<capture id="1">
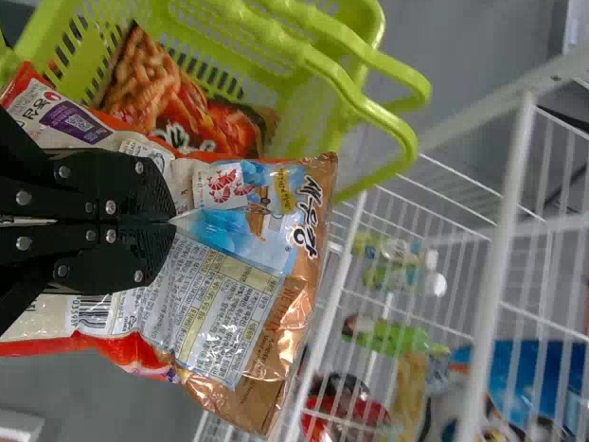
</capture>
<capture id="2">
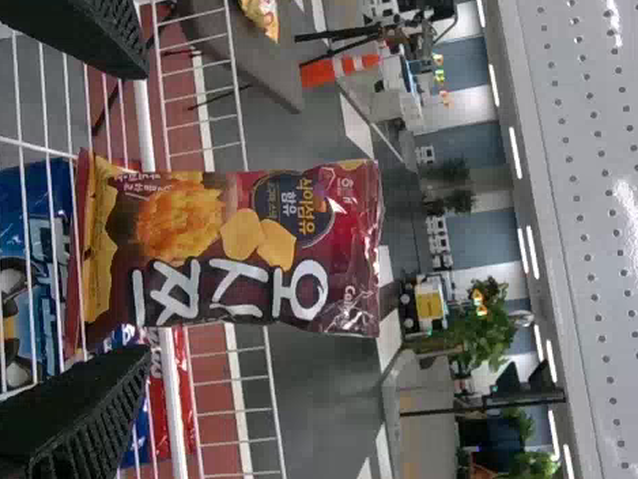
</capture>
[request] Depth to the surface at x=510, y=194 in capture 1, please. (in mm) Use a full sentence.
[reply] The surface at x=510, y=194 in capture 1 lies at roughly 273mm from the camera.
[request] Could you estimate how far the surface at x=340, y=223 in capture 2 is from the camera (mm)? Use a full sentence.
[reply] As far as I can tell, the surface at x=340, y=223 in capture 2 is 452mm from the camera.
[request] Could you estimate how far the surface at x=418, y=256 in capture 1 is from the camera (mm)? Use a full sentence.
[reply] The estimated depth of the surface at x=418, y=256 in capture 1 from the camera is 747mm.
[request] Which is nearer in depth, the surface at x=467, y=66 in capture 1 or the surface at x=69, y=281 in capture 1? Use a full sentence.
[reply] The surface at x=467, y=66 in capture 1 and the surface at x=69, y=281 in capture 1 differ in depth, and the closer of them is the surface at x=69, y=281 in capture 1.
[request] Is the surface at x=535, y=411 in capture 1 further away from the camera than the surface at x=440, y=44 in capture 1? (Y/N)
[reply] N
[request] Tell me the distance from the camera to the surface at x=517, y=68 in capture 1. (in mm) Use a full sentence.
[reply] From where the picture was taken, the surface at x=517, y=68 in capture 1 is about 1781mm away.
